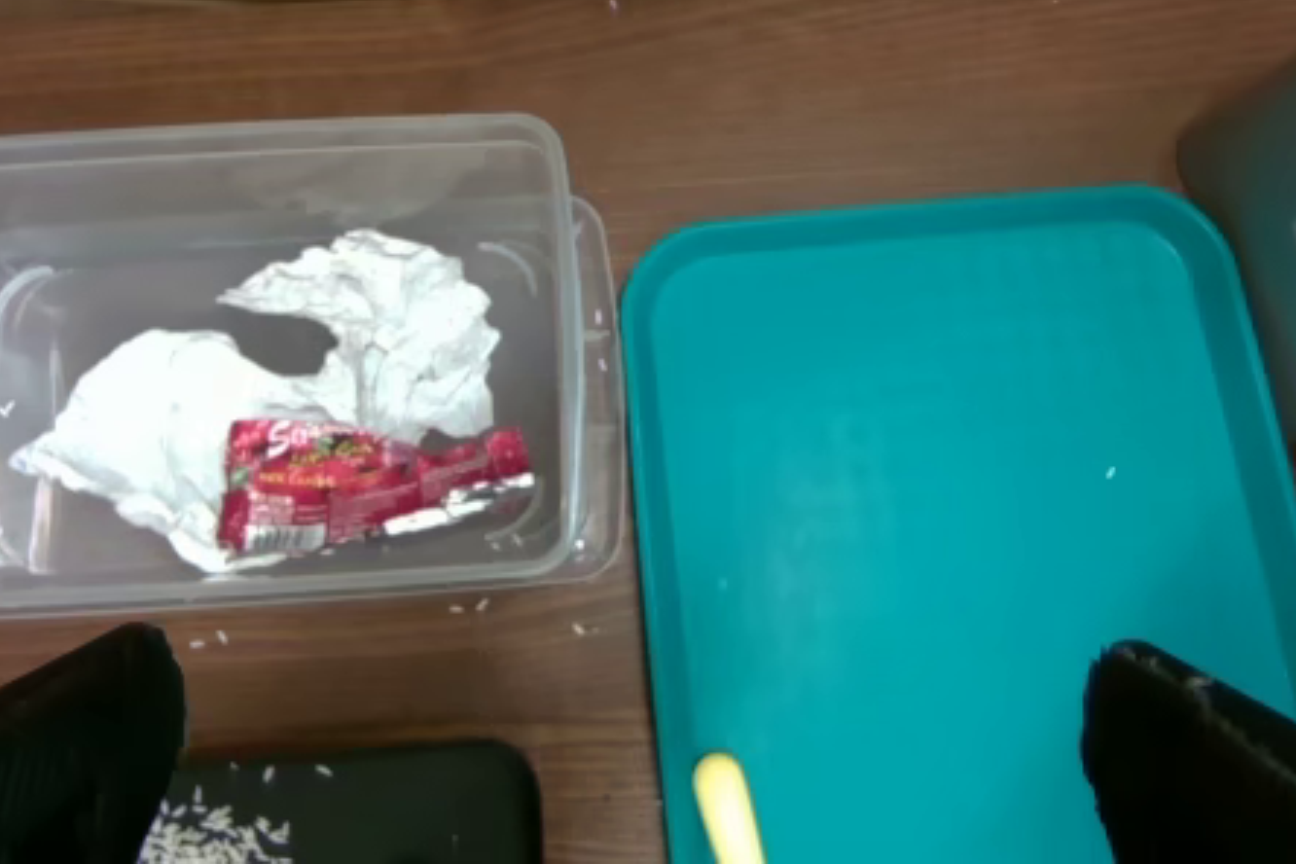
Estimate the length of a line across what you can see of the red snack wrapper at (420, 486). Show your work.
True span ~ 13.1 cm
Opposite edges: (229, 486), (529, 486)
Span in pixels = 529 - 229 = 300 px
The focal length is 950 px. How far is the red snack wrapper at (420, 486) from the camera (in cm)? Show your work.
Depth = focal length * true span / span in pixels = 950 * 13.1 / 300 = 41.5 cm
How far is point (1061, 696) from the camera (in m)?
0.426
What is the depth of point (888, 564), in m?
0.441
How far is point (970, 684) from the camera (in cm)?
42.8
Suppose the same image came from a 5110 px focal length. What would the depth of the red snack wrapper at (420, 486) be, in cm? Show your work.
Depth = focal length * true span / span in pixels = 5110 * 13.1 / 300 = 223.1 cm
